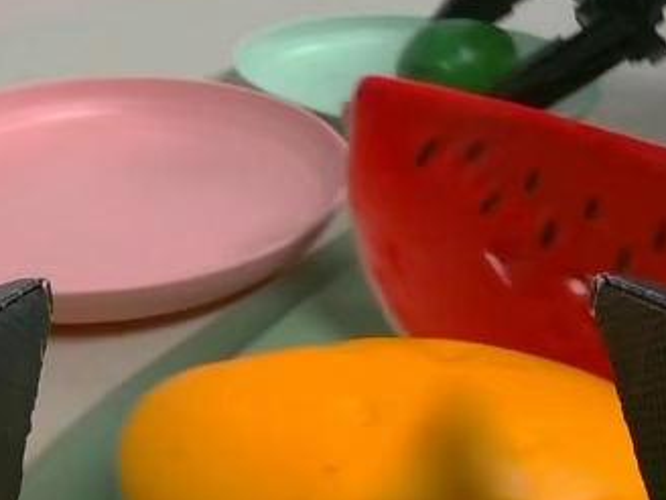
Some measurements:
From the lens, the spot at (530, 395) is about 0.140 m away.
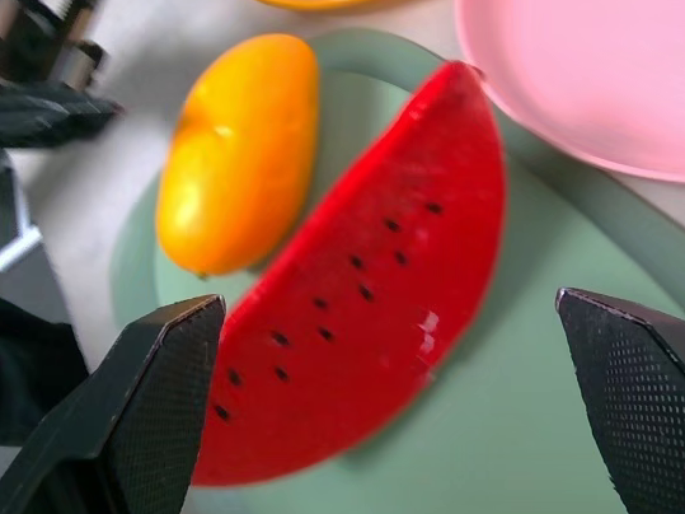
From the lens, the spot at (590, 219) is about 0.180 m away.
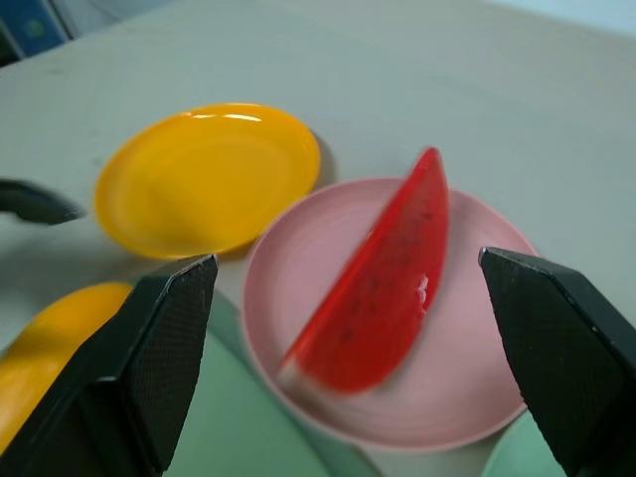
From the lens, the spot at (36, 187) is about 0.223 m away.
